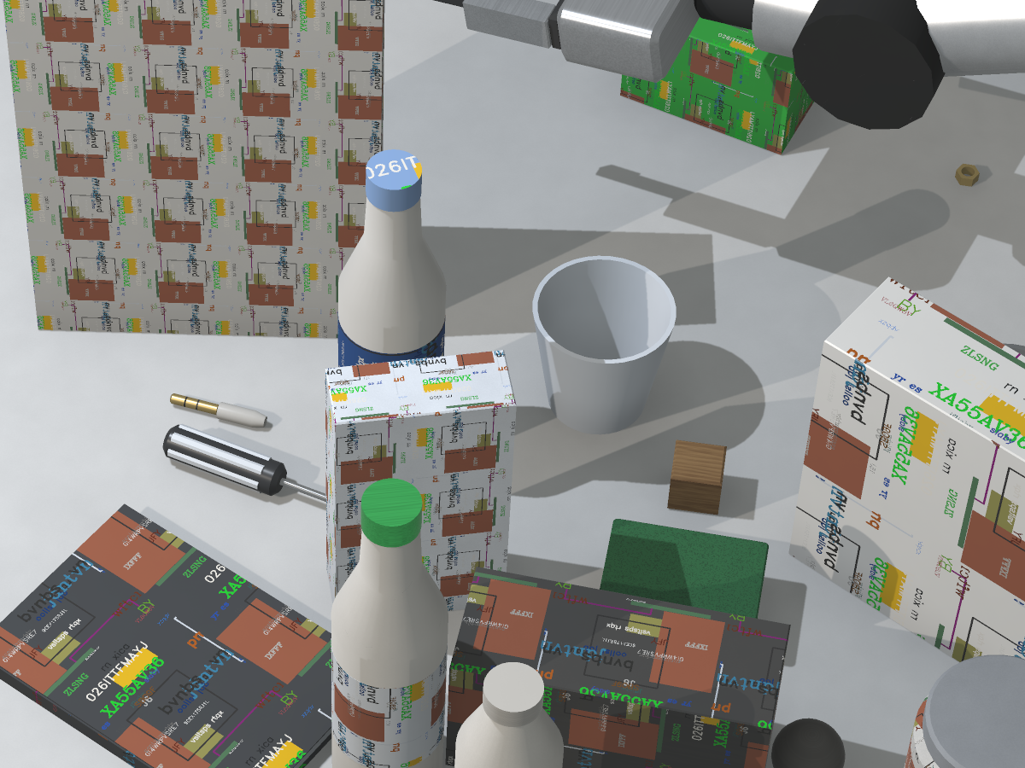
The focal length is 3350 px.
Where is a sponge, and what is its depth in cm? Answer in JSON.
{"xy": [685, 567], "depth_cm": 186.9}
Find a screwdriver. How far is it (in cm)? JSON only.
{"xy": [230, 462], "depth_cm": 192.3}
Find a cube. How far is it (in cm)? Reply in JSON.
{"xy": [696, 477], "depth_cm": 191.6}
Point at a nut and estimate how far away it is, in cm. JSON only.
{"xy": [968, 171], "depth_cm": 211.9}
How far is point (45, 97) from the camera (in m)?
1.857
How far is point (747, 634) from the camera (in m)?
1.768
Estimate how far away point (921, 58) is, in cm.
182.3
